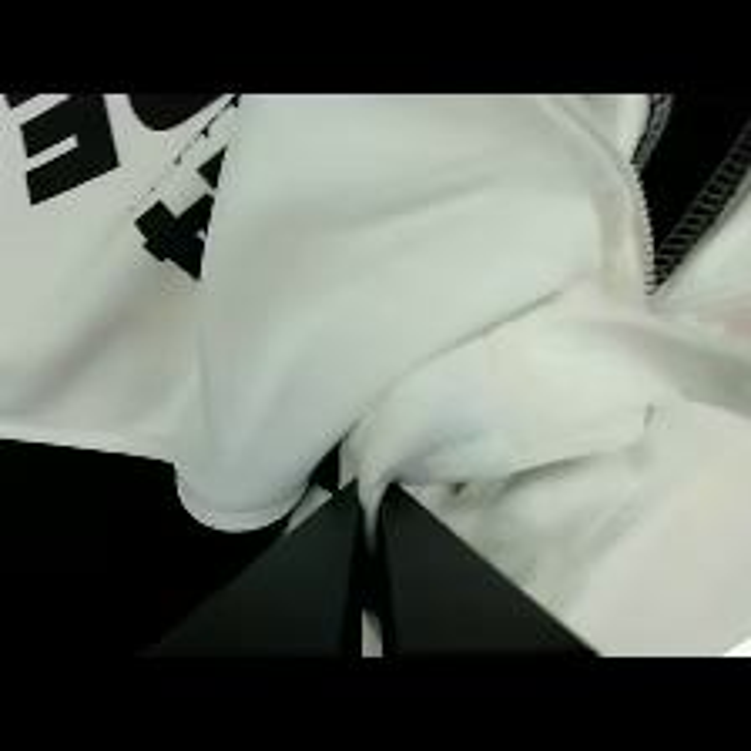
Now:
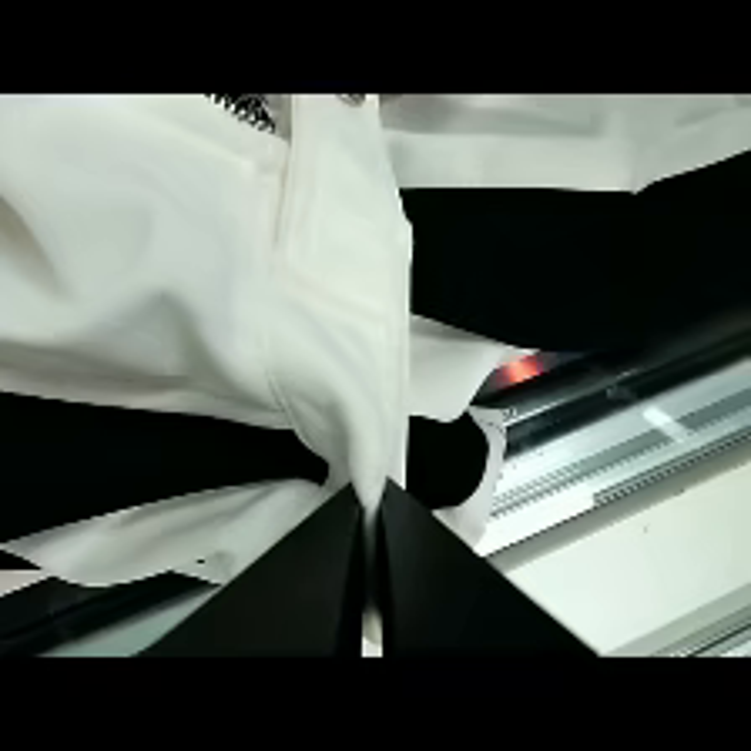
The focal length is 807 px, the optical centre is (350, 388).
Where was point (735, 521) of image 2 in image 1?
out of view
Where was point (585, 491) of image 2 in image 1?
out of view
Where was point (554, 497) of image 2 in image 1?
out of view
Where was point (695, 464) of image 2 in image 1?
out of view
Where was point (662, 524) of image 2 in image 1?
out of view
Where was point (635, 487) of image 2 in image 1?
out of view
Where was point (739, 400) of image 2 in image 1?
out of view
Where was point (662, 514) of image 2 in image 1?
out of view
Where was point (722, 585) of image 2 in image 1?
out of view
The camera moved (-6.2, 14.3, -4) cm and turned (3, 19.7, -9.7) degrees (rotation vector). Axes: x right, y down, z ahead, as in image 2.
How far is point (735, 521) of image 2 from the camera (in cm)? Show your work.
Match in image 1: out of view, so can't triangulate
Estimated depth ≈ 36.6 cm
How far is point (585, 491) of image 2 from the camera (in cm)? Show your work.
Match in image 1: out of view, so can't triangulate
Estimated depth ≈ 34.1 cm
